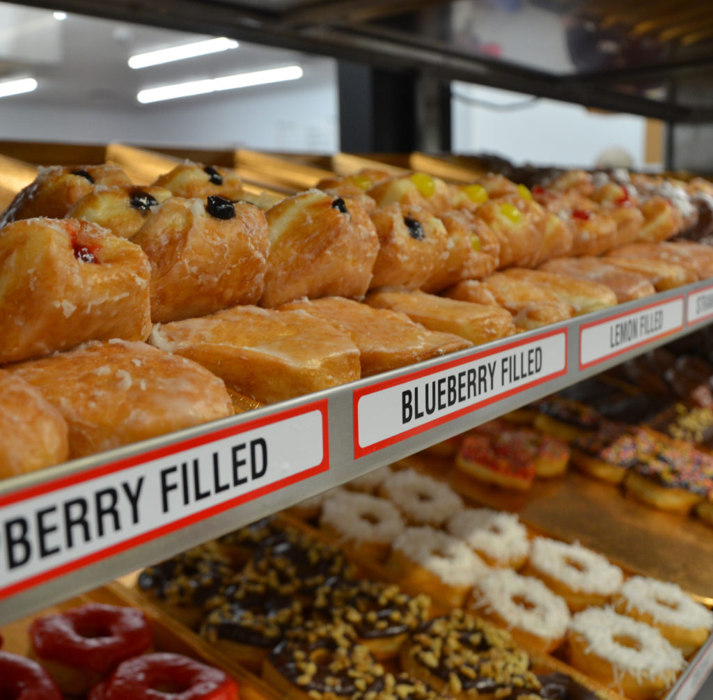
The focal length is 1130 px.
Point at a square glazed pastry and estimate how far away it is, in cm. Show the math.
Position in the image: (123, 393)
Edges: (5, 368), (230, 402)
Size in the image = √((230 − 5)² + (402 − 368)²) = 228 px
True size ≈ 9.7 cm
Depth = focal length × true size ÷ size in the image = 1130 × 9.7 ÷ 228 = 48.1 cm
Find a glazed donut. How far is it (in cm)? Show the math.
Position in the image: (88, 643)
Edges: (35, 657), (150, 627)
Size in the image = √((150 − 35)² + (657 − 627)²) = 119 px
True size ≈ 8.7 cm
Depth = focal length × true size ÷ size in the image = 1130 × 8.7 ÷ 119 = 82.6 cm
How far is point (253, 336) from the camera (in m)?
0.537
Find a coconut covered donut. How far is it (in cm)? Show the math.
Position in the image: (522, 608)
Edges: (477, 583), (565, 633)
Size in the image = √((565 − 477)² + (633 − 583)²) = 101 px
True size ≈ 8.3 cm
Depth = focal length × true size ÷ size in the image = 1130 × 8.3 ÷ 101 = 92.9 cm
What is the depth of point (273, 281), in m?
0.580
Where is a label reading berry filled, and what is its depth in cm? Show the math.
Position in the image: (453, 389)
Edges: (355, 426), (566, 346)
Size in the image = √((566 − 355)² + (426 − 346)²) = 226 px
True size ≈ 11.1 cm
Depth = focal length × true size ÷ size in the image = 1130 × 11.1 ÷ 226 = 55.5 cm
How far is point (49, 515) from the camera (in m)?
0.442
